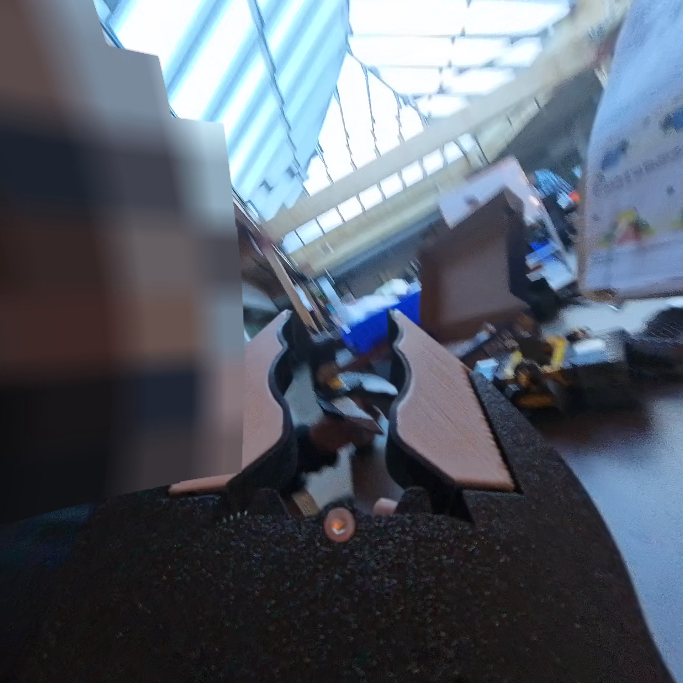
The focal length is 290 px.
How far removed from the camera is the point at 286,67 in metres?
4.48

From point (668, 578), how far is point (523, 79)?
733.0 cm

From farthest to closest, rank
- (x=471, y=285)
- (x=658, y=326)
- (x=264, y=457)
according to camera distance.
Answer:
(x=471, y=285) > (x=658, y=326) > (x=264, y=457)

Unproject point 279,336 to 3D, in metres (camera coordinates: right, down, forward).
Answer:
(-0.024, -0.002, 0.113)

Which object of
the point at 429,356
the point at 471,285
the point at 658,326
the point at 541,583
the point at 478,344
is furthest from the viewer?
the point at 471,285

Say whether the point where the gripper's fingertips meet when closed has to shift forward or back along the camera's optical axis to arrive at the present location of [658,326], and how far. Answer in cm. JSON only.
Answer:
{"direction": "forward", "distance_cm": 16.4}

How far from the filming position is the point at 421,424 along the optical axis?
76 mm

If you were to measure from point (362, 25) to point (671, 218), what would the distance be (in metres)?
6.85

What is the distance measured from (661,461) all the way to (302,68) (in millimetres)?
6494

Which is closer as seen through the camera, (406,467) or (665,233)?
(406,467)

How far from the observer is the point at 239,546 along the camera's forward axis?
0.05 meters

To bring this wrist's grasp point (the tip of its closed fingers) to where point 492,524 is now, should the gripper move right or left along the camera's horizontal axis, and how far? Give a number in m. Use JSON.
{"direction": "right", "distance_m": 0.030}

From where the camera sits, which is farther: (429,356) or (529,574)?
(429,356)

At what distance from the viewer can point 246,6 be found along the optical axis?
11.764ft

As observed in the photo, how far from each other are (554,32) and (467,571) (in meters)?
8.22

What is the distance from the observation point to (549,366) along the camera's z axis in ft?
1.11

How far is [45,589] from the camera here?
0.20m

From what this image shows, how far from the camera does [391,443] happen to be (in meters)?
0.07

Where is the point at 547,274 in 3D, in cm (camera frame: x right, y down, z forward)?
(220.2, -72.0, 306.1)

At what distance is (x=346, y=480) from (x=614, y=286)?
64.5cm

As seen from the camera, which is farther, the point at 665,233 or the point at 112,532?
the point at 665,233

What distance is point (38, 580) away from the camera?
199 millimetres

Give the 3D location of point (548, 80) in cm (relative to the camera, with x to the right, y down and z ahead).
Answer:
(359.4, -453.2, 497.0)

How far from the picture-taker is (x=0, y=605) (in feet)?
0.60

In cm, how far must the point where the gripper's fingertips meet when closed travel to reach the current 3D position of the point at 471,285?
66.9

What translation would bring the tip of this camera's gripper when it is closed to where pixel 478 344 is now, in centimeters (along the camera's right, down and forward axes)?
(24.4, 1.9, 35.6)
